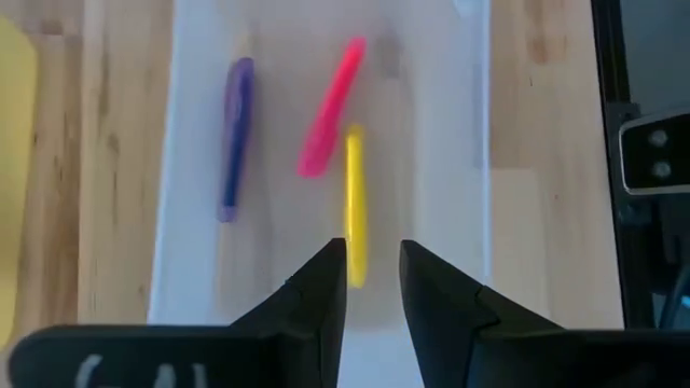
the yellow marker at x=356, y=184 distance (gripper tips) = 0.085 metres
